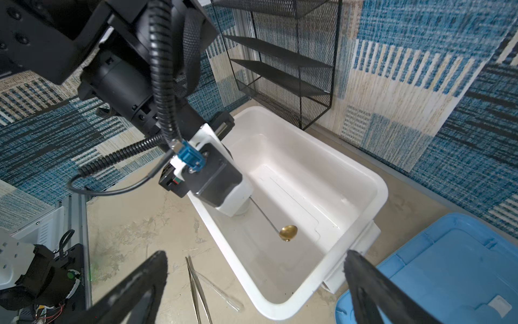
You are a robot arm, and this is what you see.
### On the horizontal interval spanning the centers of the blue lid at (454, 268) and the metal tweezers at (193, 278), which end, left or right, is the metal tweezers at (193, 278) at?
Left.

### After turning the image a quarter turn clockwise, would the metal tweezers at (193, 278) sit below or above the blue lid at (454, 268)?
Above.

